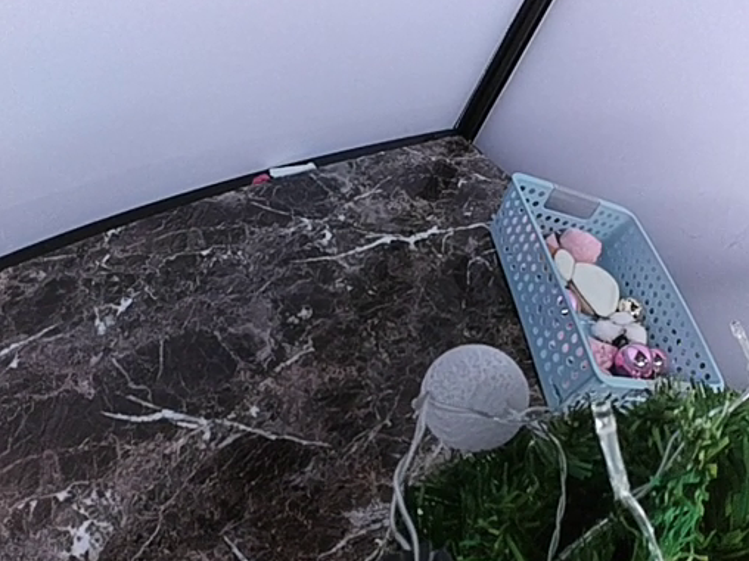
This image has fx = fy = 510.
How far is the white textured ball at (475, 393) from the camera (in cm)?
23.6
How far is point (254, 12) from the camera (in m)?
0.394
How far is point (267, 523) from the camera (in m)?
0.312
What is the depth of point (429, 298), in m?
0.512
